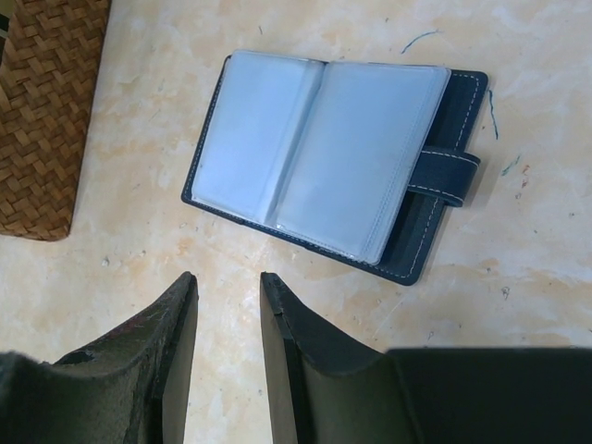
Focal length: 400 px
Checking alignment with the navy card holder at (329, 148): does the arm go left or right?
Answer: right
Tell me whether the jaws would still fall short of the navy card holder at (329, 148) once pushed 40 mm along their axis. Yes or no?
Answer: yes
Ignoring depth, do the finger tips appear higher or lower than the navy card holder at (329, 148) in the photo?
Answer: lower
